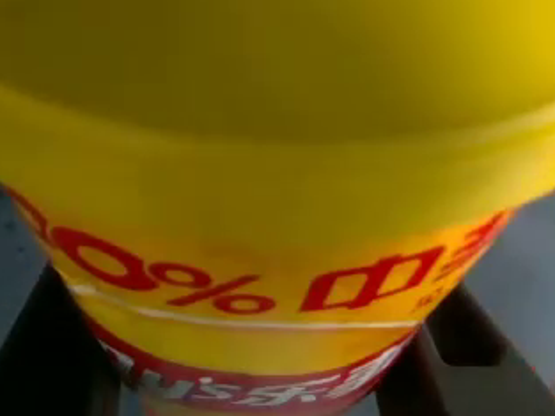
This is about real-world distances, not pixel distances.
From the point at (93,397) to the point at (463,409) it is forty-eight millimetres.
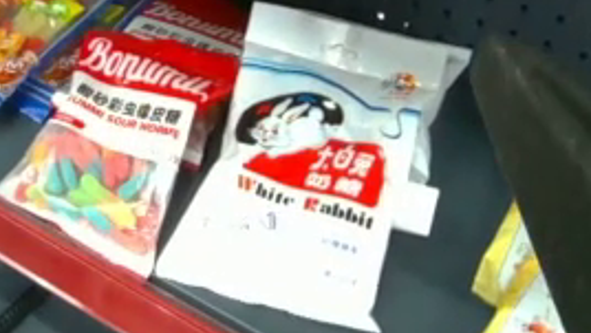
From the point at (261,195) to the candy bags at pixel (98,137) it is one hundred twenty-three millimetres.
